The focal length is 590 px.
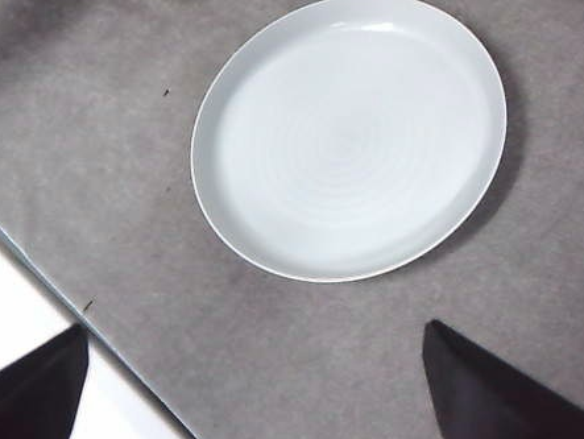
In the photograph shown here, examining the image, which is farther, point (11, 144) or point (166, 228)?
point (11, 144)

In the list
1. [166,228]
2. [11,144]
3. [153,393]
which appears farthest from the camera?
[11,144]

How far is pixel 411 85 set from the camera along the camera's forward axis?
1.172ft

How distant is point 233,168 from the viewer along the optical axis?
0.377m

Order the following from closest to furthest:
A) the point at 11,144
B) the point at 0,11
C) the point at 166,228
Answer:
the point at 166,228 → the point at 11,144 → the point at 0,11

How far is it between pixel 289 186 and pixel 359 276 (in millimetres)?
76

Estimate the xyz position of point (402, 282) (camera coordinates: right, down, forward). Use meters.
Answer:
(0.059, 0.034, 0.325)

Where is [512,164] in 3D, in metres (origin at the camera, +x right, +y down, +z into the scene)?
(0.118, -0.030, 0.327)

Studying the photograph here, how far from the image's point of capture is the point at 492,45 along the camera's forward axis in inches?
13.92

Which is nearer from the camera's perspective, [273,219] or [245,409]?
[245,409]

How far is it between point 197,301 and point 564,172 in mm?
216

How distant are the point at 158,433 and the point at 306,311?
0.358 feet

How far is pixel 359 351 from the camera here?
32.0 centimetres

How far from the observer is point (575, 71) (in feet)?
1.094

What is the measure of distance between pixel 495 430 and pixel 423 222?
23.8 cm

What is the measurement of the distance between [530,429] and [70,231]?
37.3 cm

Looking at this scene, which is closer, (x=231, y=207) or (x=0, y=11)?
(x=231, y=207)

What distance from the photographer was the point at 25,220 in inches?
16.66

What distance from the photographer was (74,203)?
1.358 ft

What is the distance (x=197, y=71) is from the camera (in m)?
0.419

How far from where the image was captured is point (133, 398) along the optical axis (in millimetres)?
352

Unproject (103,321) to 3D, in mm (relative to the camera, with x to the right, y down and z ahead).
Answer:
(-120, 65, 376)

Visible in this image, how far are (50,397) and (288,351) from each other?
0.778ft
